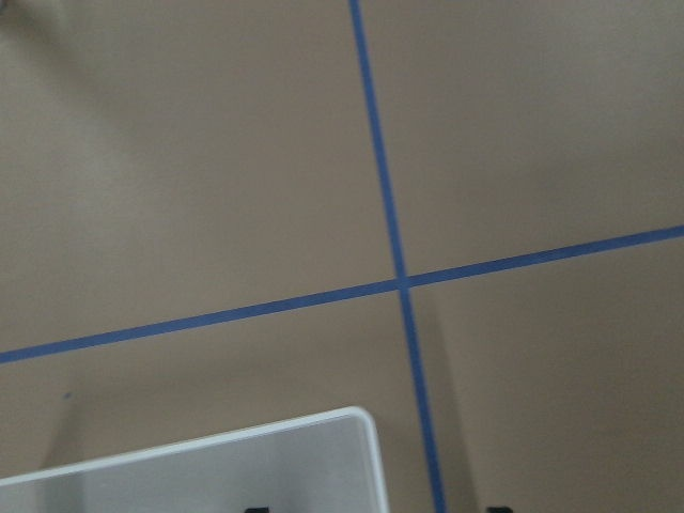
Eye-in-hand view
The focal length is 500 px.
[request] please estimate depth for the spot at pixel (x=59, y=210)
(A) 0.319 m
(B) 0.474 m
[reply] B
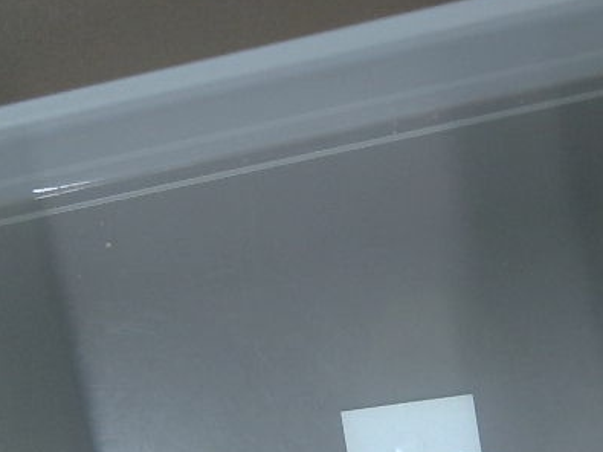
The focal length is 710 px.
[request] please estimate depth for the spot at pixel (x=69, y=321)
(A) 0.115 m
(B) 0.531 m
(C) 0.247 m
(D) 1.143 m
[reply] C
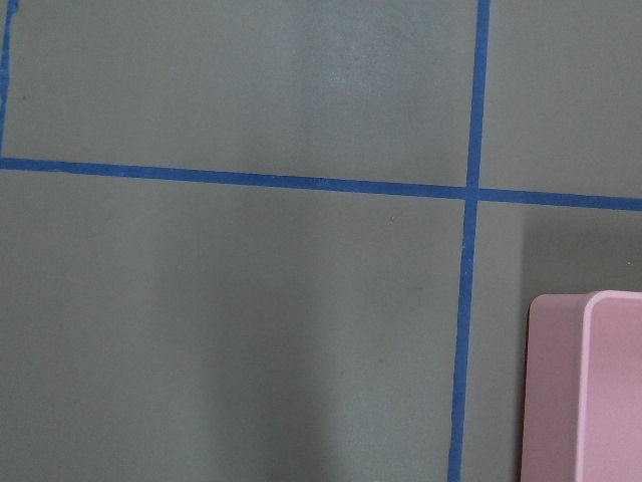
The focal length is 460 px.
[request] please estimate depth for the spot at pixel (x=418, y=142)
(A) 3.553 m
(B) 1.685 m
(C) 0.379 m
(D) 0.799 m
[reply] C
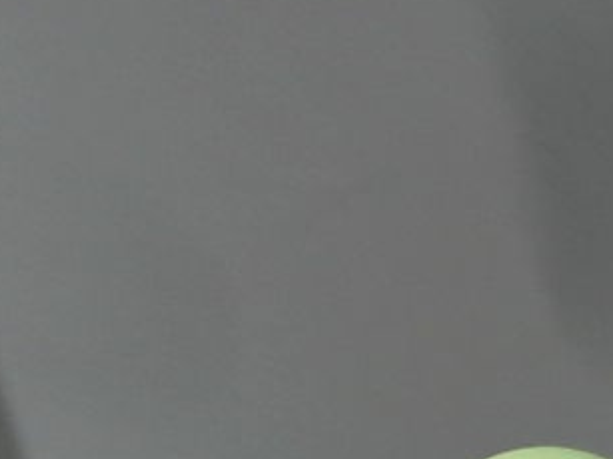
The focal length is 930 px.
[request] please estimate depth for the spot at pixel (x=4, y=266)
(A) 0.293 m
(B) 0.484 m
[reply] A
